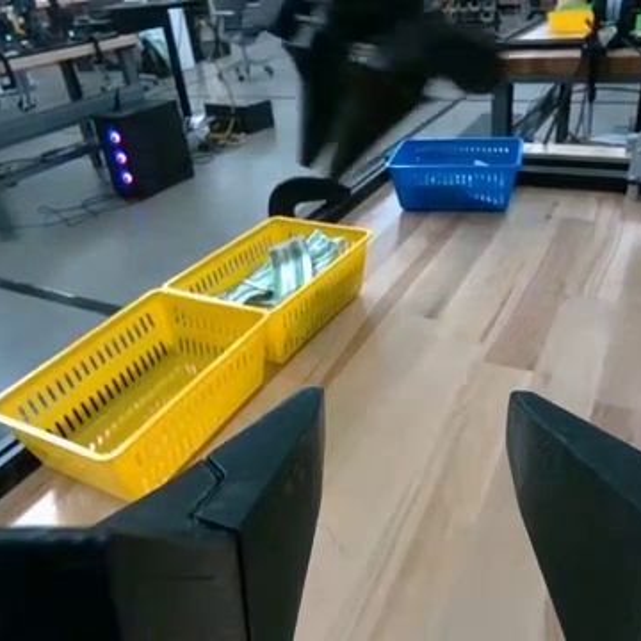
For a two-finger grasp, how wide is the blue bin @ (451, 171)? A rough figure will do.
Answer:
14 cm.
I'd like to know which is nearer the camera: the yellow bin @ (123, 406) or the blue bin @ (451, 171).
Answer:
The yellow bin.
